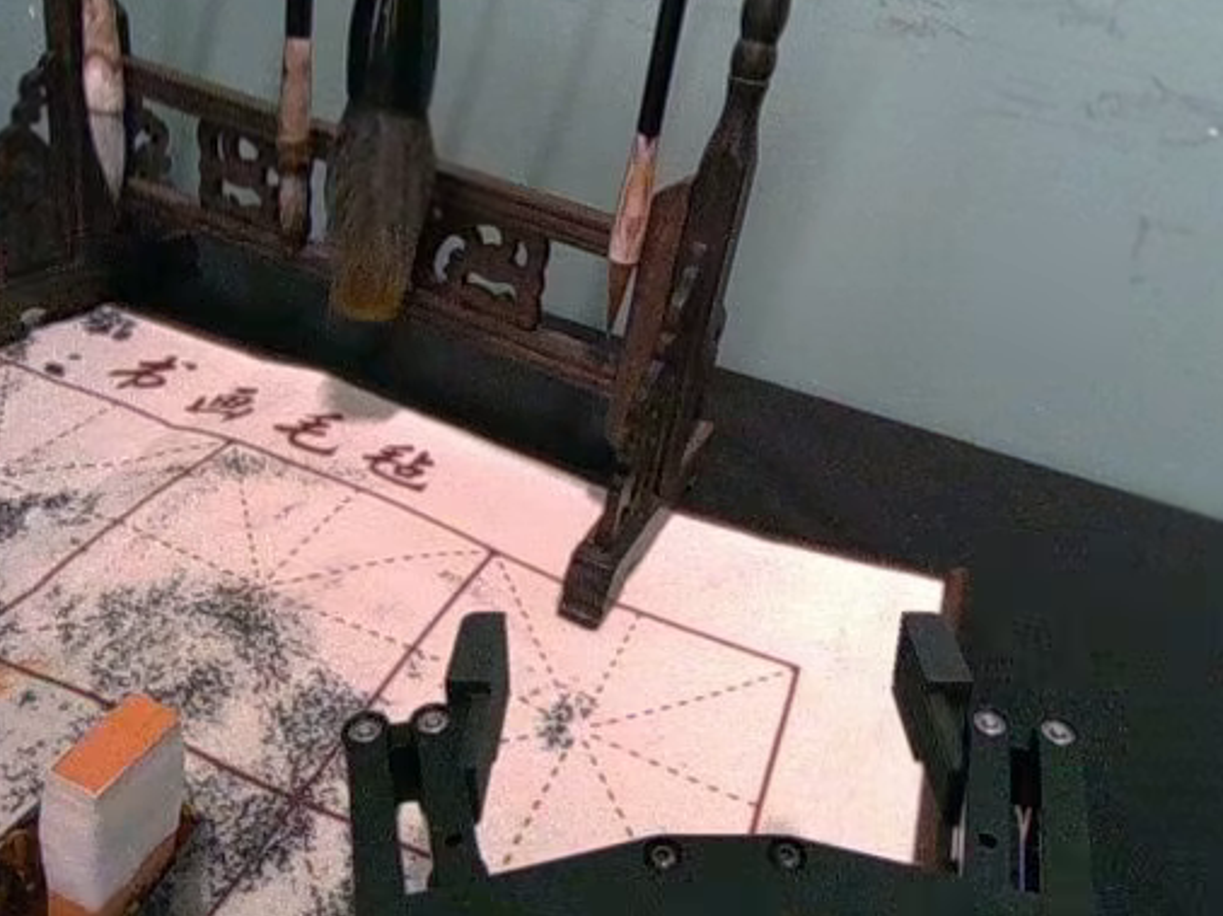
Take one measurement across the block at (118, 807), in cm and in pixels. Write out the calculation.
Real size ≈ 2.6 cm
Edge pixels: (39, 807), (182, 807)
Size in pixels = 182 - 39 = 143 px
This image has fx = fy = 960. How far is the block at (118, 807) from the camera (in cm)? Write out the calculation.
Depth = focal length · real size / size in pixels = 960 · 2.6 / 143 = 17.5 cm
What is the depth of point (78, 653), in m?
0.242
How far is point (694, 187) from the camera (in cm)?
26.8
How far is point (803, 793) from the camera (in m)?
0.244
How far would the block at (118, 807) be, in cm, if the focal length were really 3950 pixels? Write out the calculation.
Depth = focal length · real size / size in pixels = 3950 · 2.6 / 143 = 71.8 cm
